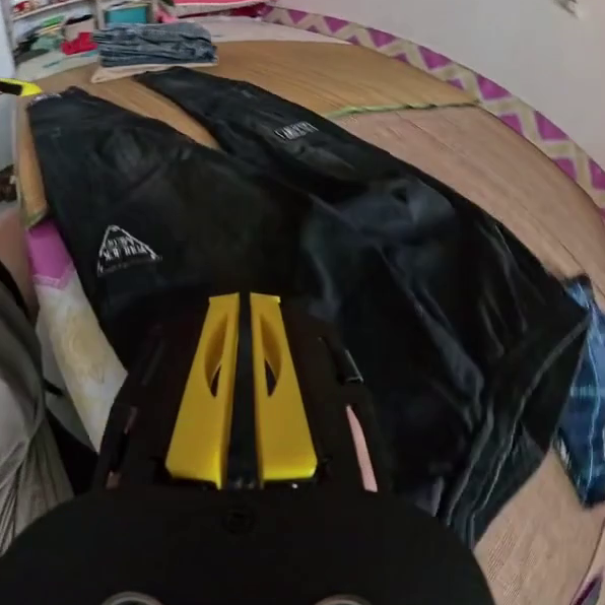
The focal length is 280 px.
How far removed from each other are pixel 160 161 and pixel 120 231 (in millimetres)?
153

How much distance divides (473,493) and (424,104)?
49.36 inches

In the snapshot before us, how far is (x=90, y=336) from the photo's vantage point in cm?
24.7

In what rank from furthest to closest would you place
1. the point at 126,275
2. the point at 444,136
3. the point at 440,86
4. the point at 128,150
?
1. the point at 440,86
2. the point at 444,136
3. the point at 128,150
4. the point at 126,275

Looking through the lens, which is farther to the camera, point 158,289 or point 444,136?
point 444,136

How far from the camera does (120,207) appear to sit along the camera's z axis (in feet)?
1.052

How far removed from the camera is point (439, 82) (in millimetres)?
1438

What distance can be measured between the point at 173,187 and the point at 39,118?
55.1 cm

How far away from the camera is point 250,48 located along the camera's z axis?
1.026 m

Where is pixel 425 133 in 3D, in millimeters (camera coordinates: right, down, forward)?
(377, -478, 724)

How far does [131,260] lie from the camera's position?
0.936 feet

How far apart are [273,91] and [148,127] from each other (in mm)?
384

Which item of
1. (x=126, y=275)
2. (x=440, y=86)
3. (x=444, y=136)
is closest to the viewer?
(x=126, y=275)

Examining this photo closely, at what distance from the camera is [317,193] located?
401mm

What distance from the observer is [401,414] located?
0.264 meters

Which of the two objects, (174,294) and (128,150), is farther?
(128,150)

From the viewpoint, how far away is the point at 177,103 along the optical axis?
51.6cm

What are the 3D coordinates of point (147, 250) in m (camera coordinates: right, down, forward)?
(-0.177, -0.061, 0.296)

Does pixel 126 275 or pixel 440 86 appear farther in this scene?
pixel 440 86

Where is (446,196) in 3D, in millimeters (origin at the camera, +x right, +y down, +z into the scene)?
(260, -182, 463)

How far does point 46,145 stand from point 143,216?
1.168 feet

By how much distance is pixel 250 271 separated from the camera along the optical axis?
308mm

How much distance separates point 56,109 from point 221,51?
0.813 m
